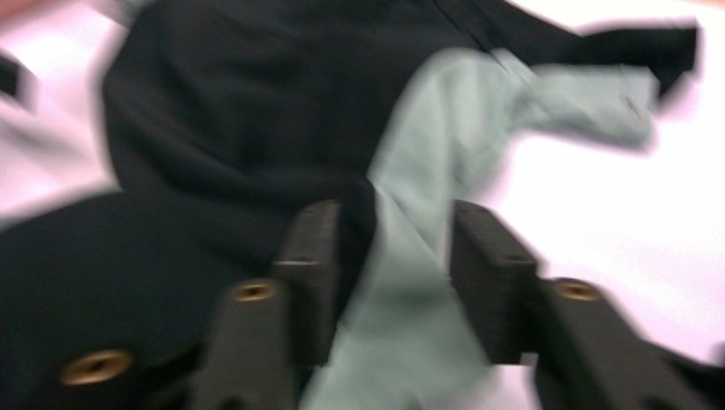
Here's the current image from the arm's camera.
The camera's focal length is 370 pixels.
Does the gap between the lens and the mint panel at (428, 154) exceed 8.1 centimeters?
Yes.
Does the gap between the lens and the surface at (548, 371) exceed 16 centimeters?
No.
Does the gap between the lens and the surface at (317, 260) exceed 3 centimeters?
Yes.
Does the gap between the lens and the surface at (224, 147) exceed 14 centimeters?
Yes.
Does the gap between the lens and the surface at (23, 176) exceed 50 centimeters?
No.
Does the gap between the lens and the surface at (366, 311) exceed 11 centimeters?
Yes.
